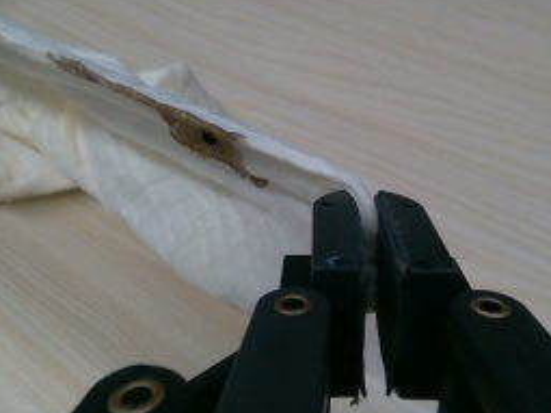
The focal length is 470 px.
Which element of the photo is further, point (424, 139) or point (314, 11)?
point (314, 11)

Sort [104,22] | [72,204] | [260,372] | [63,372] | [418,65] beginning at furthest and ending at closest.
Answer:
[104,22] > [418,65] > [72,204] > [63,372] > [260,372]

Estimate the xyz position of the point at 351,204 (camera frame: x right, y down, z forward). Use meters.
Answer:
(0.016, 0.000, 0.097)

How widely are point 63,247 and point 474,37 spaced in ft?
0.98

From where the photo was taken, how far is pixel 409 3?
0.36 metres

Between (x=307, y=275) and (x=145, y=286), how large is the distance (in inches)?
5.59

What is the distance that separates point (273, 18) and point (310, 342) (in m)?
0.33

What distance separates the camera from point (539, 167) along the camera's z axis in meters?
0.25

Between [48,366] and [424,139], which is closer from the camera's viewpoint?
[48,366]

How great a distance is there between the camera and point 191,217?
0.543ft

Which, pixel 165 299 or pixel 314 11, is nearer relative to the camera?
pixel 165 299

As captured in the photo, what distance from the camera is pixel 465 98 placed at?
0.28m

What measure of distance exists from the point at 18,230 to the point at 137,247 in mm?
60

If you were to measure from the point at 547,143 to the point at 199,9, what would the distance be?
10.41 inches

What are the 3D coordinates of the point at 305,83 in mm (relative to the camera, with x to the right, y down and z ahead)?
(20, -79, 299)

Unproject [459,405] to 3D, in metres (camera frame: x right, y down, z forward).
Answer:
(0.027, 0.029, 0.066)

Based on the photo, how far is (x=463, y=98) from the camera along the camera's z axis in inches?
11.23

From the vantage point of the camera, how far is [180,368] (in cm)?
18.8

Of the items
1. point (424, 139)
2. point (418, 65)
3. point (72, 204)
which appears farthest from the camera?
point (418, 65)

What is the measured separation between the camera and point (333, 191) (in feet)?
0.38

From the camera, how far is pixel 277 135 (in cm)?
26.9

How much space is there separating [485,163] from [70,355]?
220 millimetres

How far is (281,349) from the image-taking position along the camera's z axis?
6.1 cm
